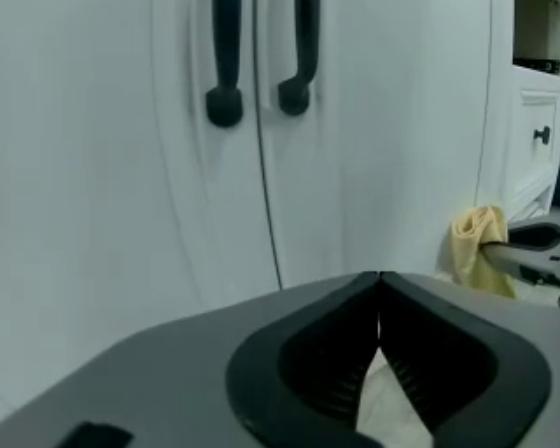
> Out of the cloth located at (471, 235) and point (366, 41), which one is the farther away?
cloth located at (471, 235)
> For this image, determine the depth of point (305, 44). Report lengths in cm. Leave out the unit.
10.7
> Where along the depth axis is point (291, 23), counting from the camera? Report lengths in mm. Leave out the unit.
117
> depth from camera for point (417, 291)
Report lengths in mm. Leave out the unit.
91
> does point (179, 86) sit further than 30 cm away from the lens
No
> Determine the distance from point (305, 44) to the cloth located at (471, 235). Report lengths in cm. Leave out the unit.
26.4
